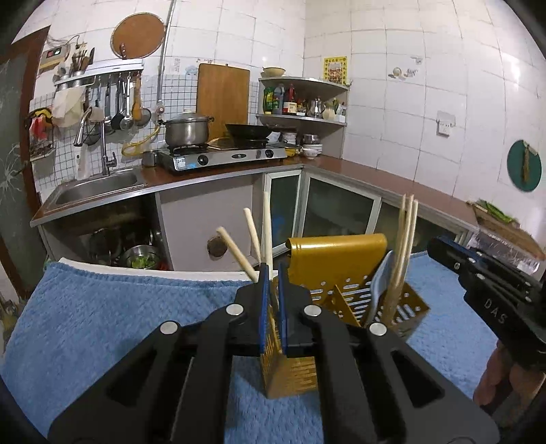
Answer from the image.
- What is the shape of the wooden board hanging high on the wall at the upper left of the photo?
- The hanging wooden board is round.
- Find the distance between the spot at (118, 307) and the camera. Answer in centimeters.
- Roughly 24.7 centimetres from the viewpoint.
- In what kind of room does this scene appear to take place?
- The scene appears to take place in a kitchen.
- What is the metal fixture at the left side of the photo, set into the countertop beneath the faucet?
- A kitchen sink.
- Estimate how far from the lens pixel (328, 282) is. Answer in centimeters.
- It's 19.8 centimetres away.
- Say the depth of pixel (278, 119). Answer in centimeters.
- Maybe 167.4 centimetres.
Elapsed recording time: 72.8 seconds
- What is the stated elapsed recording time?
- The stated elapsed recording time is 72.8 seconds.
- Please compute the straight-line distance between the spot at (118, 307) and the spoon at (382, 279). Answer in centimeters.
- Approximately 37.4 centimetres.
